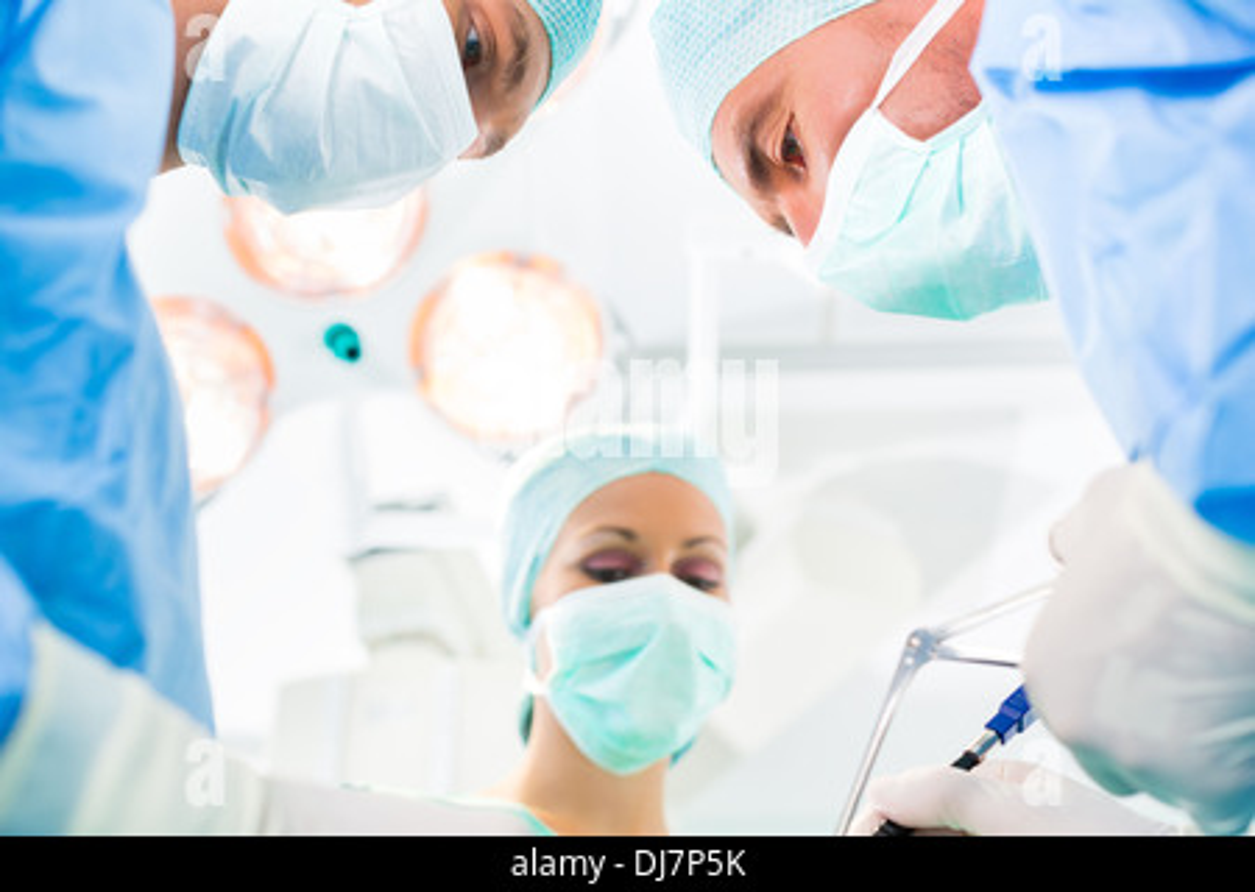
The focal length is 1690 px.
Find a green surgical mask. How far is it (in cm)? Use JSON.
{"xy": [634, 667], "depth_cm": 120.6}
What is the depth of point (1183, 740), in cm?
72.7
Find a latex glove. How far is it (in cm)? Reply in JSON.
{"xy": [999, 804], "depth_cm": 77.7}
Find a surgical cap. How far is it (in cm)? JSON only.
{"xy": [581, 480], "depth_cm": 132.1}
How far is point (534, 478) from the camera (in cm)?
134.3
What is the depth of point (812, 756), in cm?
158.9
